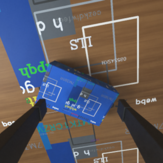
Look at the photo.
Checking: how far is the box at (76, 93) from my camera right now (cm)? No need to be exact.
About 13 cm.
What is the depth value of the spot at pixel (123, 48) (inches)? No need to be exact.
Looks like 5 in.
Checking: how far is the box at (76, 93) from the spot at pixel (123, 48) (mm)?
90 mm or so.
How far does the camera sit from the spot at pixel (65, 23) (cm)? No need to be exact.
Estimated at 13 cm.
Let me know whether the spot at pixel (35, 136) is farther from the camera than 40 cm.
No
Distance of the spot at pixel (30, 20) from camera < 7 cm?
No
